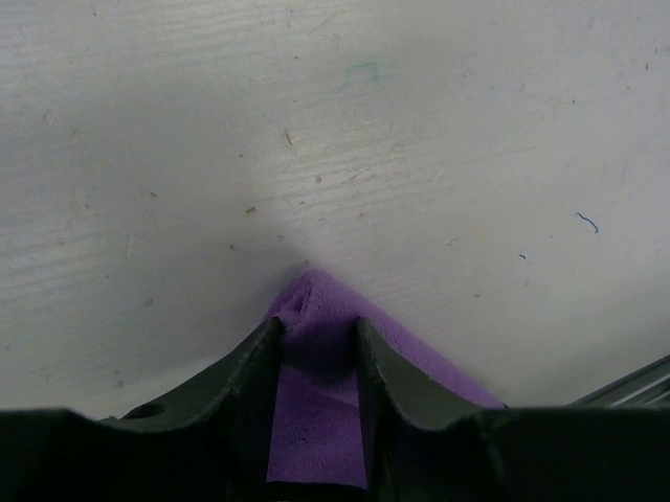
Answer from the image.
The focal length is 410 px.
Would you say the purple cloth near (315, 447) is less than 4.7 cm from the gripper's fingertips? no
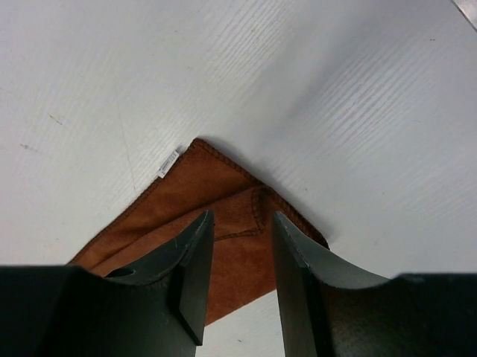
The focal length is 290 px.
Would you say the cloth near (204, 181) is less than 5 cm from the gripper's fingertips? no
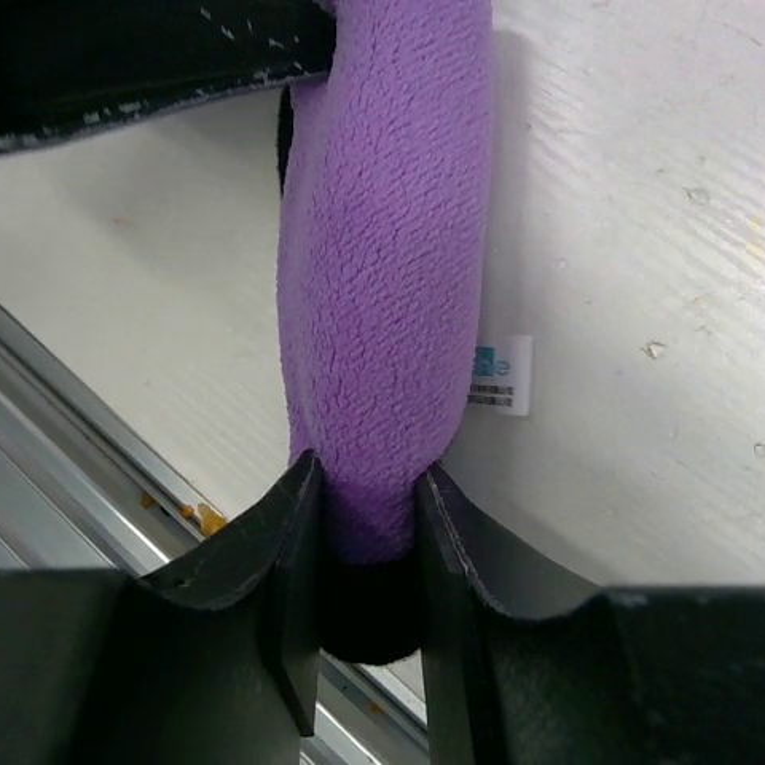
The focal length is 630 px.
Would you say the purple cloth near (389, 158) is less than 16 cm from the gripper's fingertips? yes
